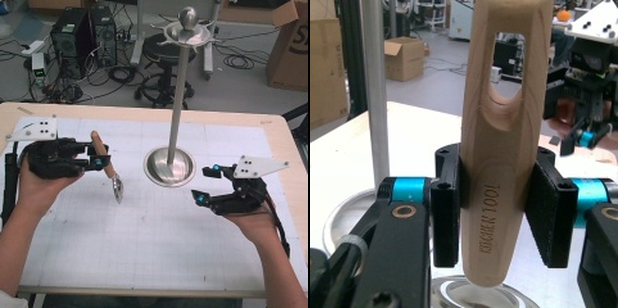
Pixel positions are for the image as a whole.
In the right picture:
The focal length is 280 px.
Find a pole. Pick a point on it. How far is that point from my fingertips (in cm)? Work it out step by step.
Where the fingertips would meet: at (489, 172), depth ≈ 11.4 cm
Pole: at (374, 96), depth ≈ 26.4 cm
Ahead = object depth - fingertip depth = 26.4 - 11.4 = 15.0 cm
Right of the fingertips ≈ -9.6 cm
Down from the fingertips ≈ -6.2 cm
Straight-line distance = √(ahead² + right² + down²) = √(15.0² + (-9.6)² + (-6.2)²) = 18.9 cm
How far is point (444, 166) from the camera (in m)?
0.091
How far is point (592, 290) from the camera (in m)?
0.072
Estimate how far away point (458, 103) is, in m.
2.403
